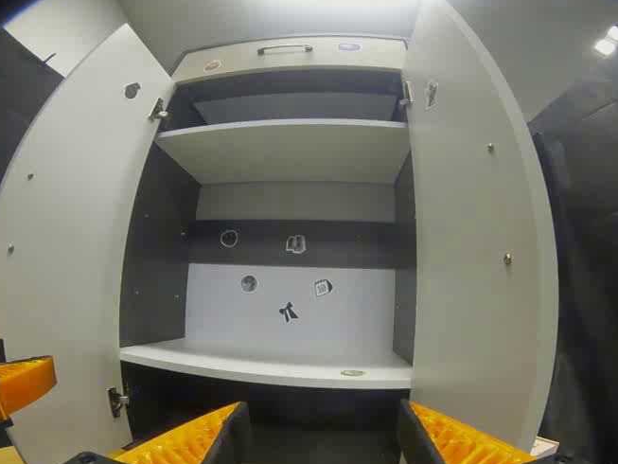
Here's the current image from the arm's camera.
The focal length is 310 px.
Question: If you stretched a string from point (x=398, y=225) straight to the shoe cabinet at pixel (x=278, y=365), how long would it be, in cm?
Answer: 42.4 centimeters

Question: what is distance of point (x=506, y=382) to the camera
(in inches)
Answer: 5.5 inches

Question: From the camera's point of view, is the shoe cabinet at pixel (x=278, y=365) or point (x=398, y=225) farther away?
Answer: Point (x=398, y=225)

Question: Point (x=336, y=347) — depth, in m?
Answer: 0.622 meters

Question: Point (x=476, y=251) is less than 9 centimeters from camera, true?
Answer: No

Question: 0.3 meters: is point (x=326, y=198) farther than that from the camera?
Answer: Yes

